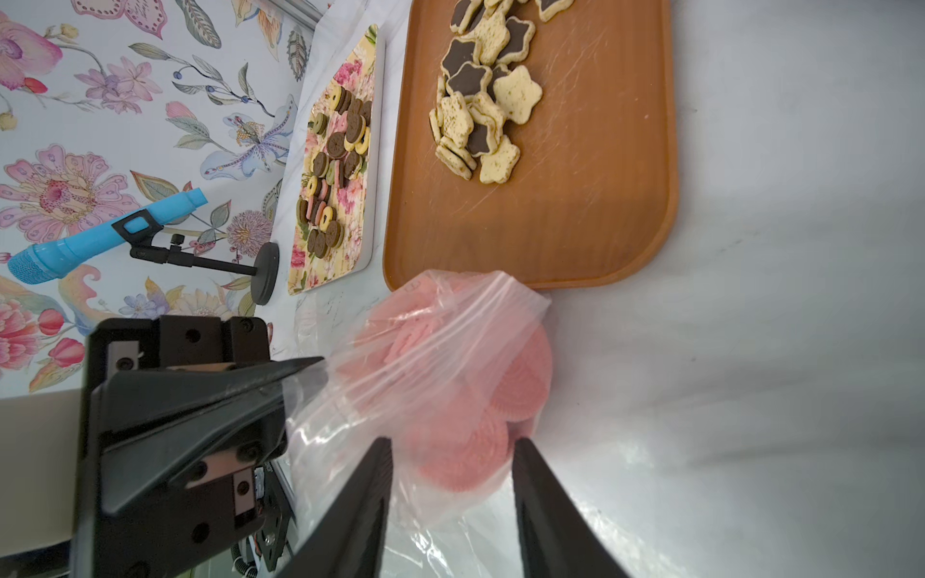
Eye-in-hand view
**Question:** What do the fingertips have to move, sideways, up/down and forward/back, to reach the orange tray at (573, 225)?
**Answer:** right: 0.064 meters; up: 0.034 meters; forward: 0.104 meters

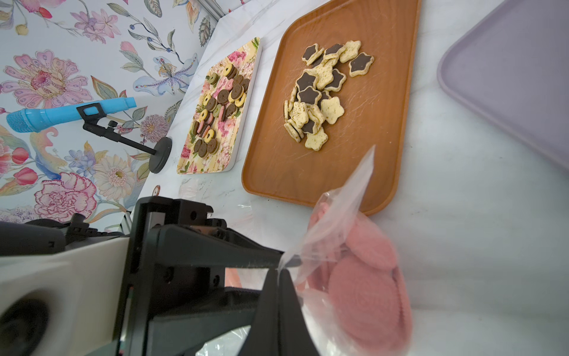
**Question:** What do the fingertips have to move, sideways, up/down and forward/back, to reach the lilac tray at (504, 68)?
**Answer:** right: 0.186 meters; up: 0.085 meters; forward: 0.120 meters

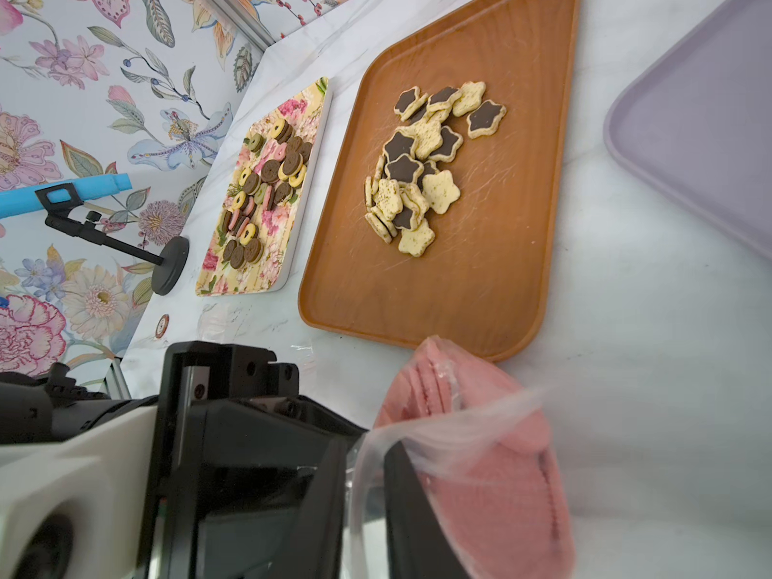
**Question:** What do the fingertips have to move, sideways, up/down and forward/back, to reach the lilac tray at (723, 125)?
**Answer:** right: 0.181 meters; up: 0.079 meters; forward: 0.117 meters

